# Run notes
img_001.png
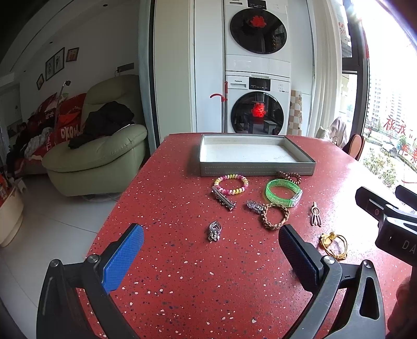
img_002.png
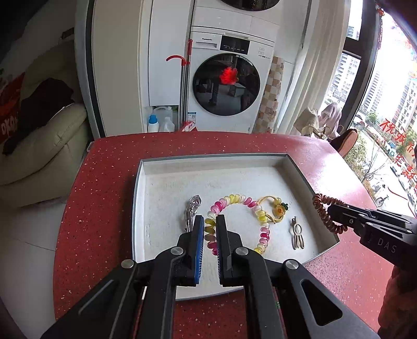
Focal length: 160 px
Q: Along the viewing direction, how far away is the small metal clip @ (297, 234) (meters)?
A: Close to 0.218 meters.
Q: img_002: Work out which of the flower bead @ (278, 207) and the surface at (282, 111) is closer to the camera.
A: The flower bead @ (278, 207) is nearer.
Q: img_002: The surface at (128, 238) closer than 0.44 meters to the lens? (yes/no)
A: Yes
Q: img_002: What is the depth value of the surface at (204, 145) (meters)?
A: I'd estimate 0.358 meters.
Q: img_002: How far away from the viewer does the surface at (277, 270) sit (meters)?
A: It's about 0.068 meters away.
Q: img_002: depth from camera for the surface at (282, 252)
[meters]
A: Somewhere near 0.201 meters.
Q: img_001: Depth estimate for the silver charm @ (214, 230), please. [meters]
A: 0.224 meters, roughly.
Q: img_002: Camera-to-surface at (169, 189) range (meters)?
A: 0.259 meters from the camera.
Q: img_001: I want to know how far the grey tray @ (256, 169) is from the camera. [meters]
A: Looks like 0.349 meters.
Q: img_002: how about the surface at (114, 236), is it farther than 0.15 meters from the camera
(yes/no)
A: Yes
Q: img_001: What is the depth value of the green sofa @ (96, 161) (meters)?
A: The camera is 0.874 meters from the green sofa @ (96, 161).
